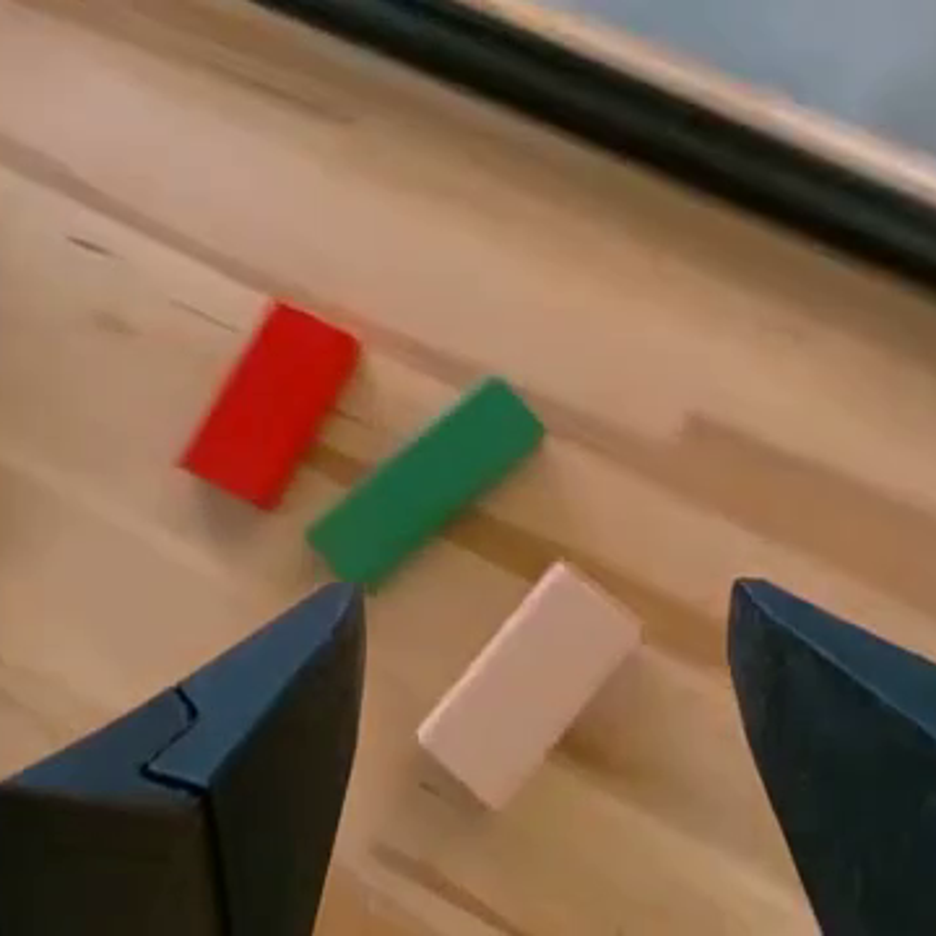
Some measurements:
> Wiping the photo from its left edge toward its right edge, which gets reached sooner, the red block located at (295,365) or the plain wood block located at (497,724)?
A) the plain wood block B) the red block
B) the red block
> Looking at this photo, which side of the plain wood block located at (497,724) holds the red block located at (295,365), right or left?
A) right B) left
B) left
